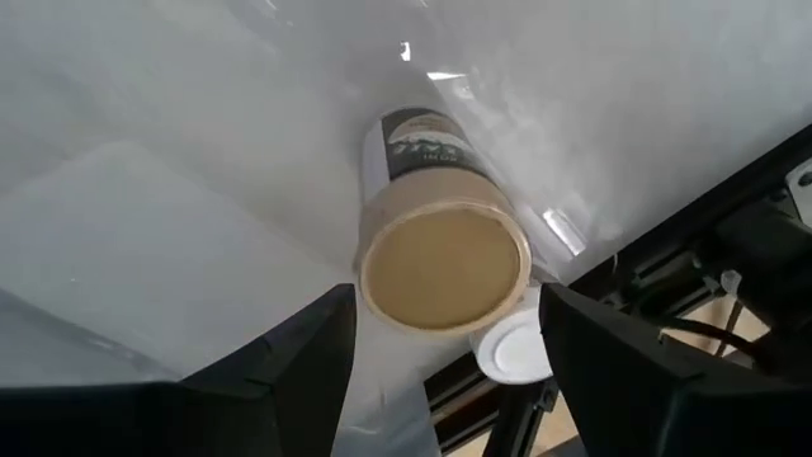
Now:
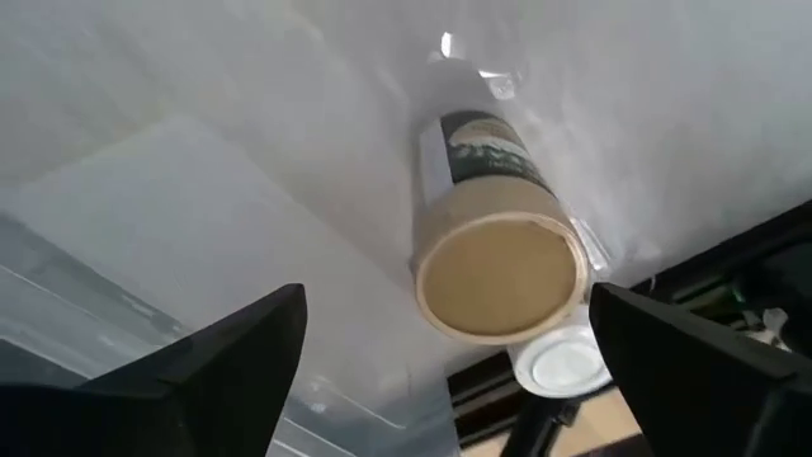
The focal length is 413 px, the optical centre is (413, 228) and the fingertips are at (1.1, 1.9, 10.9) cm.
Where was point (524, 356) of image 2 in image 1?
[484, 344]
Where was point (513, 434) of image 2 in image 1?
[495, 429]
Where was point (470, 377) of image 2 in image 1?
[449, 376]
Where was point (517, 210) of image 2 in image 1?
[449, 199]
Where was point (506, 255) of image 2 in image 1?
[447, 245]
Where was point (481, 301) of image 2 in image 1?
[430, 294]
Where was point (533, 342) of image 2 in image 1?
[491, 329]
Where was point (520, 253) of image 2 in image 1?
[461, 242]
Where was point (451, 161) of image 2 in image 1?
[388, 159]
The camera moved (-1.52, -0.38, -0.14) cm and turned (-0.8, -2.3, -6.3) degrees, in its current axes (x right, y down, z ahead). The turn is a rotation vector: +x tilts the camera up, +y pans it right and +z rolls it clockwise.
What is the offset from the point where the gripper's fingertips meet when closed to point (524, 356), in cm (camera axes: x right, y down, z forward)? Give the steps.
In image 1: (484, 344)
Lens distortion: small
Without the rotation = (484, 344) rotated by (0.8, 2.3, 6.3) degrees = (488, 347)
Disparity in x = 488 - 524 = -36 px
Pixels from centre = 488 - 413 = 75 px
Depth = (focal length * move right - pixels from centre * move ahead) / disparity = (413 * (-1.52) - 75 * (-0.14)) / (-36) = (-627.76 - (-10.5)) / (-36) = -617.26 / (-36) = 17.1 cm
Right of the camera = (x - centre x) * depth / focal length = (524 - 413) * 17.1 / 413 = 4.6 cm
Down from the camera = (y - centre y) * depth / focal length = (356 - 228) * 17.1 / 413 = 5.3 cm
Offset = (right, down, depth) - fingertips = (4.6, 5.3, 17.1) - (1.1, 1.9, 10.9) = (3.5, 3.4, 6.2) cm
If I closed now, would that point be between the fingertips? no
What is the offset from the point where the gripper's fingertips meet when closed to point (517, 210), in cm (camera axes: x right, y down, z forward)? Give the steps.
In image 1: (449, 199)
Lens distortion: small
Without the rotation = (449, 199) rotated by (0.8, 2.3, 6.3) degrees = (469, 198)
Disparity in x = 469 - 517 = -48 px
Pixels from centre = 469 - 413 = 56 px
Depth = (focal length * move right - pixels from centre * move ahead) / disparity = (413 * (-1.52) - 56 * (-0.14)) / (-48) = (-627.76 - (-7.84)) / (-48) = -619.92 / (-48) = 12.9 cm
Right of the camera = (x - centre x) * depth / focal length = (517 - 413) * 12.9 / 413 = 3.2 cm
Down from the camera = (y - centre y) * depth / focal length = (210 - 228) * 12.9 / 413 = -0.6 cm
Offset = (right, down, depth) - fingertips = (3.2, -0.6, 12.9) - (1.1, 1.9, 10.9) = (2.1, -2.5, 2.0) cm
If I closed now, would that point be between the fingertips? no
